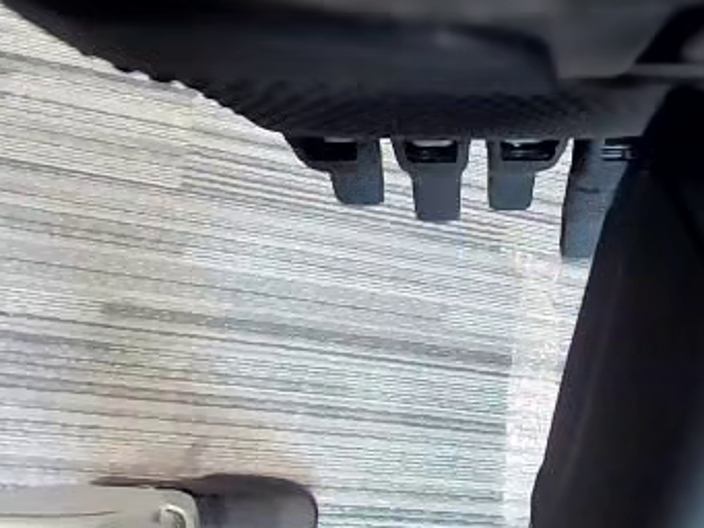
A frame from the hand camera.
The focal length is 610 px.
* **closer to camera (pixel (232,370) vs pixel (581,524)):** Pixel (581,524)
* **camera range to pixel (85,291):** 56.2cm
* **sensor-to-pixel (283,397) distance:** 55.5cm
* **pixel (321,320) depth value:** 56.6cm
